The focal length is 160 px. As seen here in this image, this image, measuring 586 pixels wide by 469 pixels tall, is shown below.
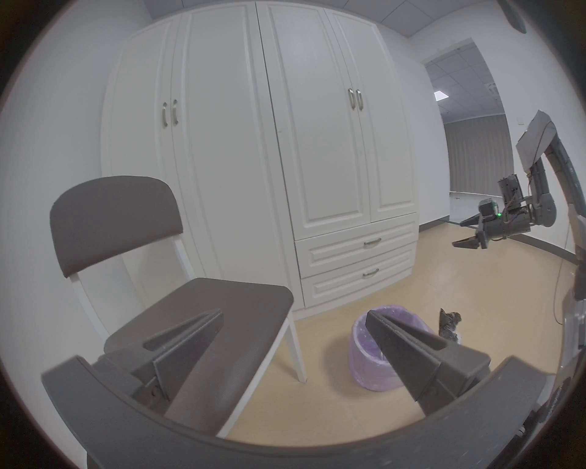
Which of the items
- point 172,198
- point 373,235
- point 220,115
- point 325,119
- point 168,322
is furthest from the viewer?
point 373,235

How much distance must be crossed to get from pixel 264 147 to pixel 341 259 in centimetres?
59.7

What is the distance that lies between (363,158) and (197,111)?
72.9 cm

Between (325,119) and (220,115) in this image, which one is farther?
(325,119)

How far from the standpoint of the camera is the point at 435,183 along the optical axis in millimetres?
1496

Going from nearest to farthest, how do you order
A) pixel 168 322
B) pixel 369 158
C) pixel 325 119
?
pixel 168 322, pixel 325 119, pixel 369 158

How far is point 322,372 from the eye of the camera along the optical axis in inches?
19.24

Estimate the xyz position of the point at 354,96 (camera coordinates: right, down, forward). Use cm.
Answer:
(28.7, -65.3, 56.1)

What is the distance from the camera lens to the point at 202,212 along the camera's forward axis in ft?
1.800

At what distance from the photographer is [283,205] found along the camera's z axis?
2.028 feet

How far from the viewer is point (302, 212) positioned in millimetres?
645

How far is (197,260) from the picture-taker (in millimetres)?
586

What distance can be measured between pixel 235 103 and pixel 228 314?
69.3 cm

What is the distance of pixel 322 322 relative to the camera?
750 mm

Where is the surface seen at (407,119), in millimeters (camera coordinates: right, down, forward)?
(659, -663, 651)

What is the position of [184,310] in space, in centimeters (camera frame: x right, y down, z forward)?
(-25.5, 17.7, 30.4)

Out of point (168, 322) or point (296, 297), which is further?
point (296, 297)

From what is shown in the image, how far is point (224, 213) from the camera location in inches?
22.50

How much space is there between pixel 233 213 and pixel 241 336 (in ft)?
1.490

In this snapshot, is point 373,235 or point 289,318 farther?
point 373,235

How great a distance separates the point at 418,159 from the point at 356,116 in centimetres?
135.1

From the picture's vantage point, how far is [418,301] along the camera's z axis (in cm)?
69.5

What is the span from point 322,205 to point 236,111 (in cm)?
51.1
